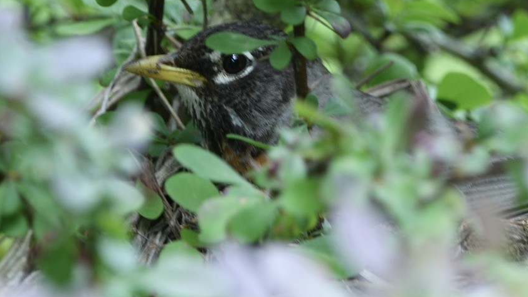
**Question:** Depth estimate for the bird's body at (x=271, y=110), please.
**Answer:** approximately 34.9 centimetres

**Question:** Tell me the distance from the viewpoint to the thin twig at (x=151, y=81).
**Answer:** approximately 29.5 centimetres

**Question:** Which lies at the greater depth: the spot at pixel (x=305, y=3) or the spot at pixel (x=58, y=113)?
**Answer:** the spot at pixel (x=305, y=3)

